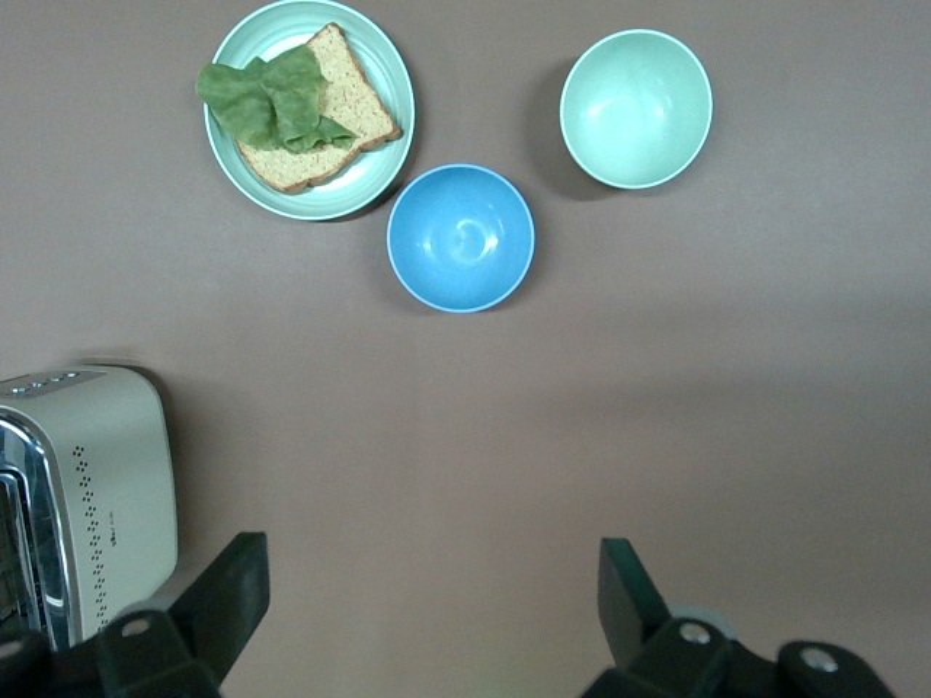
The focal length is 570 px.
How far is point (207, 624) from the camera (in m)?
0.118
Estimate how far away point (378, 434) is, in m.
0.603
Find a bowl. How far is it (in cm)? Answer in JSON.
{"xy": [634, 105], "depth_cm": 53.4}
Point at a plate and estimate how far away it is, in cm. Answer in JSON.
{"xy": [280, 25], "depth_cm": 52.6}
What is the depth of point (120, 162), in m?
0.559
